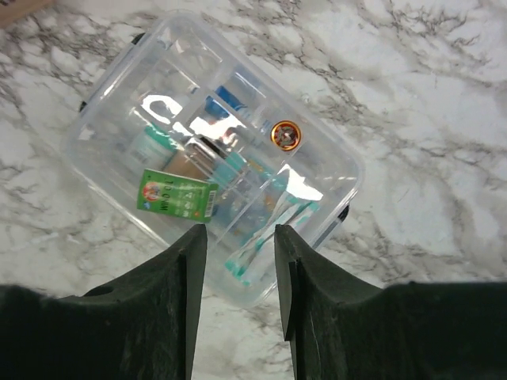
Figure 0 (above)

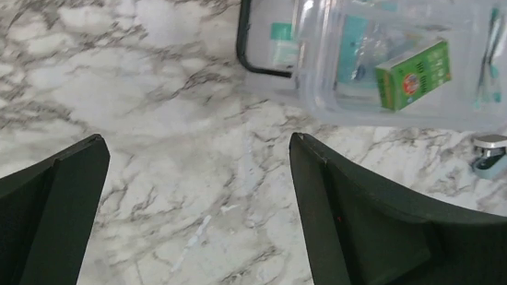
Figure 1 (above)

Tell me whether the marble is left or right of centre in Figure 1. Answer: Left
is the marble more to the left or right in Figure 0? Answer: Right
